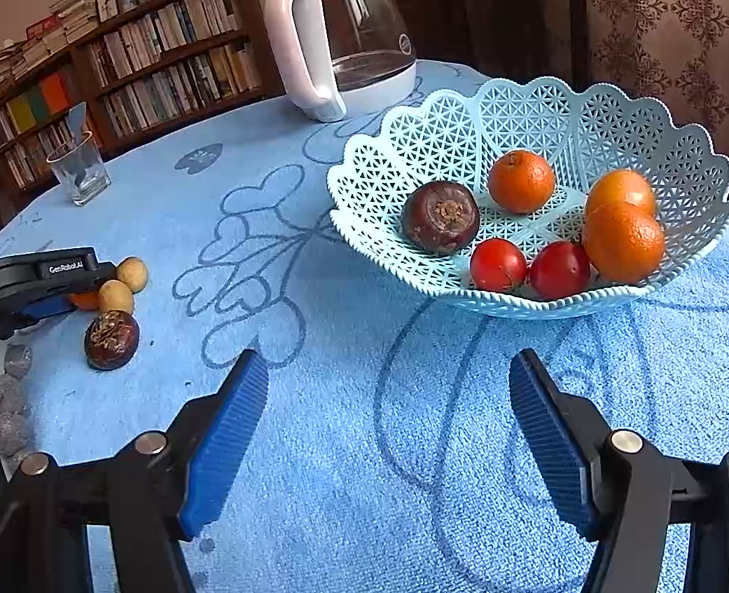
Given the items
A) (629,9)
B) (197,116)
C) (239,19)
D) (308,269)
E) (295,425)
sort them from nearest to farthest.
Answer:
(295,425), (308,269), (629,9), (239,19), (197,116)

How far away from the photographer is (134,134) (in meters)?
1.629

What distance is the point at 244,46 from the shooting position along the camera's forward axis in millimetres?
1448

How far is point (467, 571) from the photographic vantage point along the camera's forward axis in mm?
117

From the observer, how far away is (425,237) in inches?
8.72

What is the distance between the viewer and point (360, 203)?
9.08 inches

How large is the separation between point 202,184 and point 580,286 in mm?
347

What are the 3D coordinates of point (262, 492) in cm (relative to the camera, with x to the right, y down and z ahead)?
(-4.2, 8.0, 15.9)

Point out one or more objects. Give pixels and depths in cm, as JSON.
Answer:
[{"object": "light-blue lattice basket", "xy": [529, 124], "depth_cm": 27.2}, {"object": "mangosteen", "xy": [439, 216], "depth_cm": 22.1}]

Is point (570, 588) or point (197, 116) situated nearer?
point (570, 588)

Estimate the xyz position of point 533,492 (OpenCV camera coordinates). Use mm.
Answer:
(58, 70, 132)

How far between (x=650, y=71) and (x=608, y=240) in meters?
0.791

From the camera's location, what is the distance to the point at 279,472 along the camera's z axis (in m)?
0.164

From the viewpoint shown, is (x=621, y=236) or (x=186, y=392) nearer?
(x=621, y=236)

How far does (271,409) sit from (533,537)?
4.81 inches

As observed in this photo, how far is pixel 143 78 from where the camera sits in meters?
1.495

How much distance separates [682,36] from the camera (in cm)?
55.0

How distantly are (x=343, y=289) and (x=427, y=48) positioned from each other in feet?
5.859
